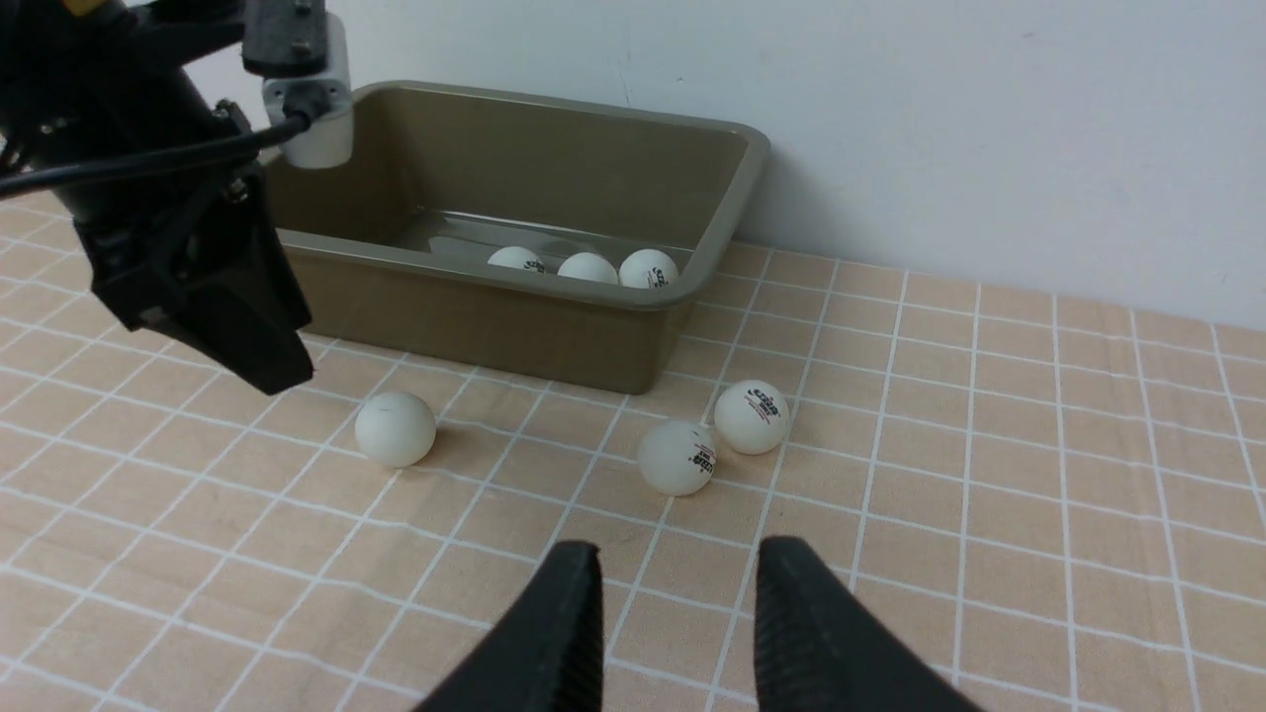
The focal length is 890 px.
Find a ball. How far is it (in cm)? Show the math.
Position in the image: (393, 418)
Edges: (359, 413), (432, 444)
Apparent span = √((432 − 359)² + (444 − 413)²) = 79 px
Actual span ≈ 4.0 cm
Depth = focal length × actual span / apparent span = 890 × 4.0 / 79 = 45.1 cm
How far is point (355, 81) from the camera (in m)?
0.715
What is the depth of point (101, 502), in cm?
46.6
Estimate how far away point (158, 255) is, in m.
0.292
